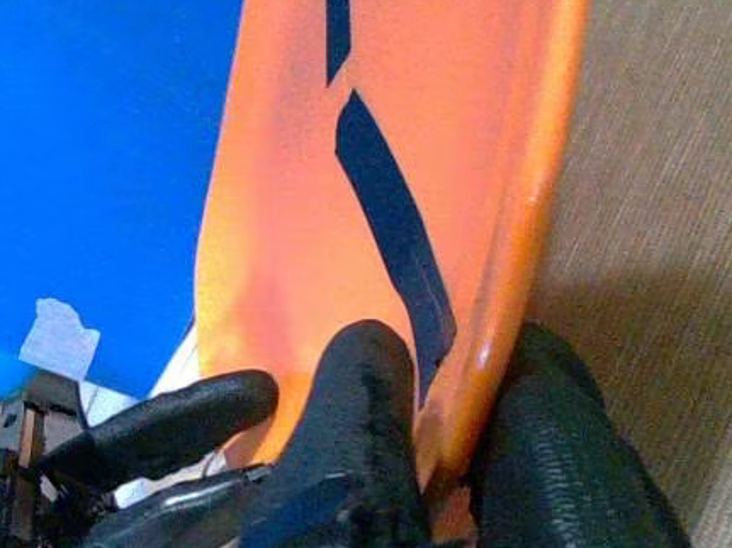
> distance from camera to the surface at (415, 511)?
0.062 m
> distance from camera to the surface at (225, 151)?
0.279 m
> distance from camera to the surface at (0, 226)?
0.315 m
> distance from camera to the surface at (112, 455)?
0.214 m
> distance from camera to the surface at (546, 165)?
0.065 m
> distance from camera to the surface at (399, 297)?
0.132 m
